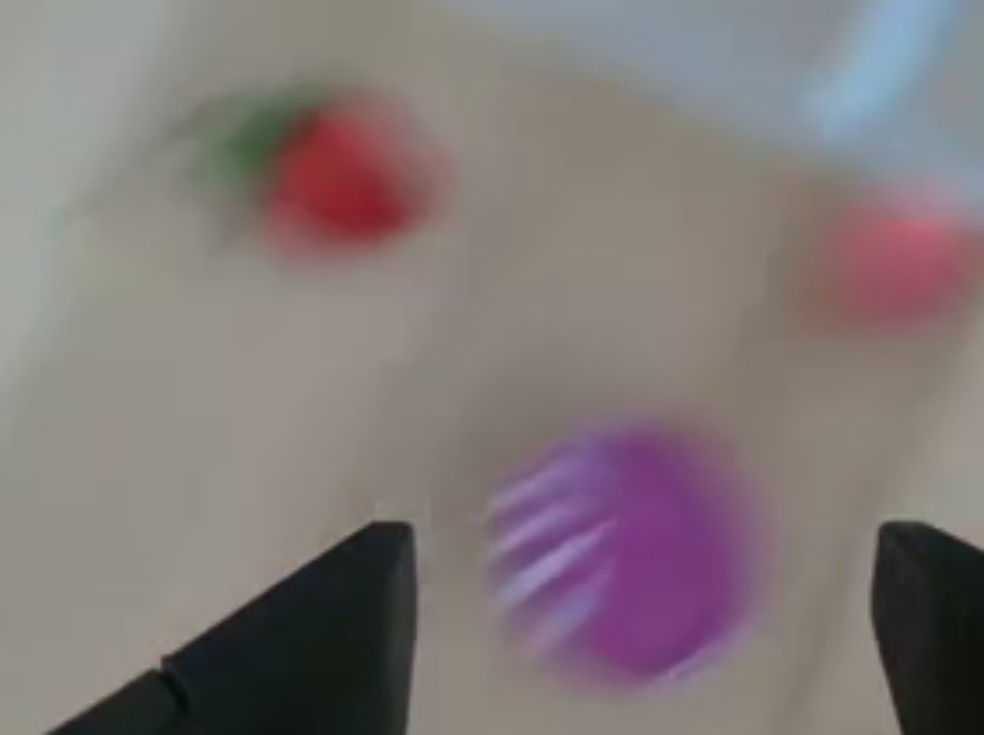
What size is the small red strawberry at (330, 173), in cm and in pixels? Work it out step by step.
True size: about 3.8 cm
Endpoints: (275, 100), (380, 240)
Apparent size = sqrt((380 - 275)^2 + (240 - 100)^2) = 175 px
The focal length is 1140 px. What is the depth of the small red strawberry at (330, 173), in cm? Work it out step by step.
Distance = focal length * true size / apparent size = 1140 * 3.8 / 175 = 24.8 cm
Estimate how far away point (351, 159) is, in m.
0.248
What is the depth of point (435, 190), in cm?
25.1
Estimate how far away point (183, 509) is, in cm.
25.0
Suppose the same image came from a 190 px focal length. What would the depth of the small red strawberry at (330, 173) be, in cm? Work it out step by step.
Distance = focal length * true size / apparent size = 190 * 3.8 / 175 = 4.1 cm
